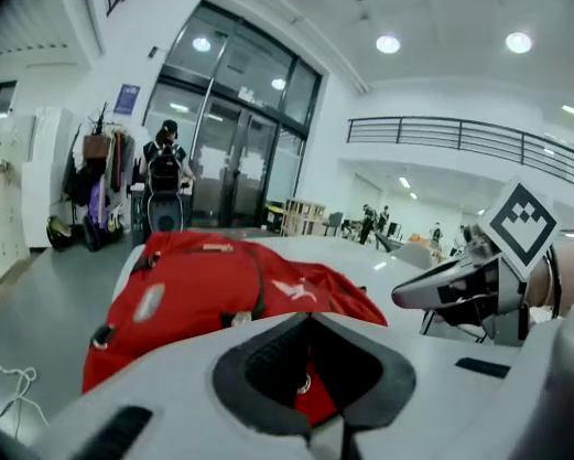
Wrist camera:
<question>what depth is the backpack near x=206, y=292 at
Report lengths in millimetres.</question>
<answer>Approx. 138 millimetres.</answer>
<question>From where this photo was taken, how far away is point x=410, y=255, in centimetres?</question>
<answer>Approx. 125.3 centimetres.</answer>
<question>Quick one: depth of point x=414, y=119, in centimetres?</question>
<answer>Approx. 303.5 centimetres.</answer>
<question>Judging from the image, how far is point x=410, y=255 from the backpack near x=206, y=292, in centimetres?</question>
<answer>Approx. 163.1 centimetres.</answer>
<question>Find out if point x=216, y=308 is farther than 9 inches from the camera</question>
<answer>No.</answer>
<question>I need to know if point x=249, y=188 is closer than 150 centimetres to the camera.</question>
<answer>No.</answer>
